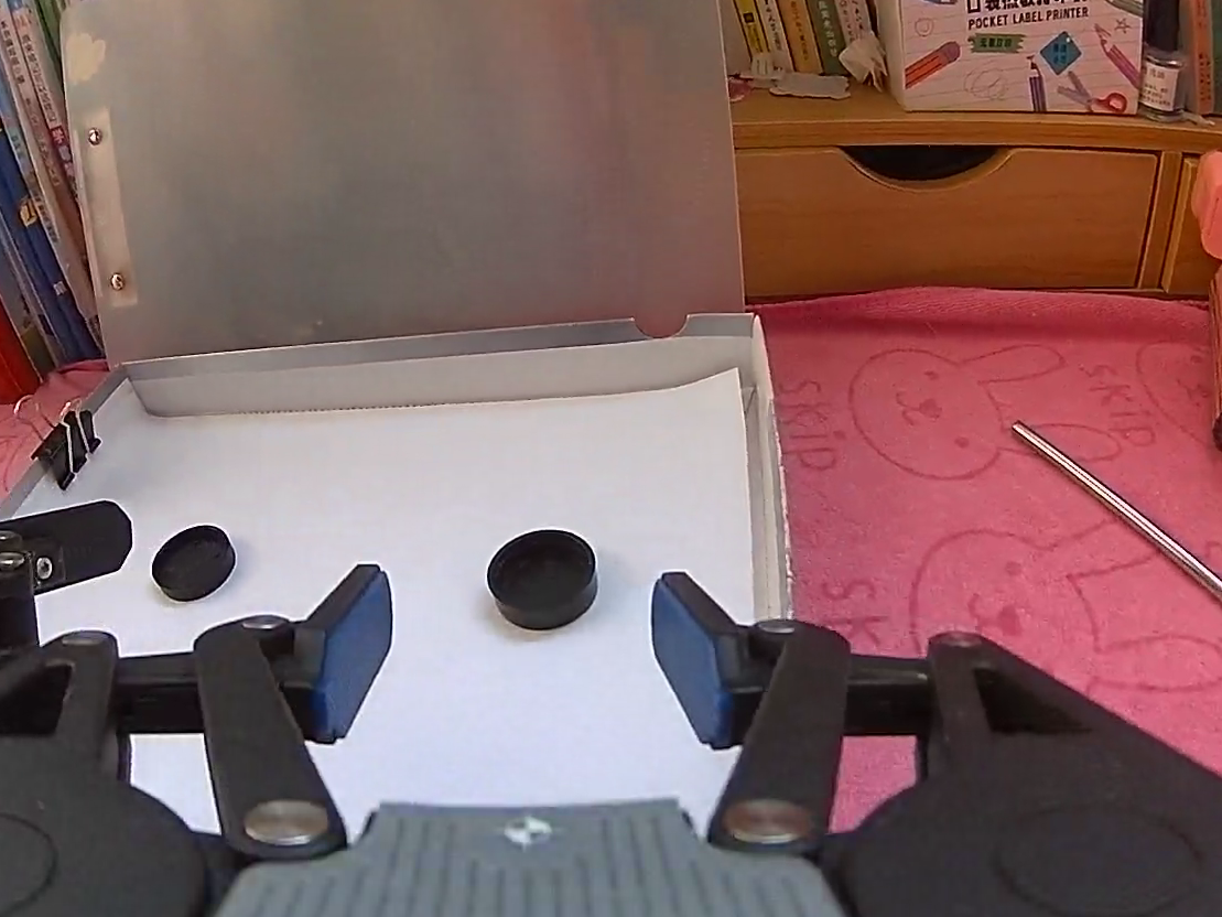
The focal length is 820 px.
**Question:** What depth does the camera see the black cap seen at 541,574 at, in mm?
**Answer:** It's about 249 millimeters away.

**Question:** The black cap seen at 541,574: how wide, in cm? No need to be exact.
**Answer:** I'd say 3 centimeters.

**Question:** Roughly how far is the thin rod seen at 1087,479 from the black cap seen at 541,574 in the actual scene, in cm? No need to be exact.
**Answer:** Best guess: 19 centimeters.

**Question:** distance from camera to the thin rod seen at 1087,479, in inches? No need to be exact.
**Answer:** The camera is 9 inches from the thin rod seen at 1087,479.

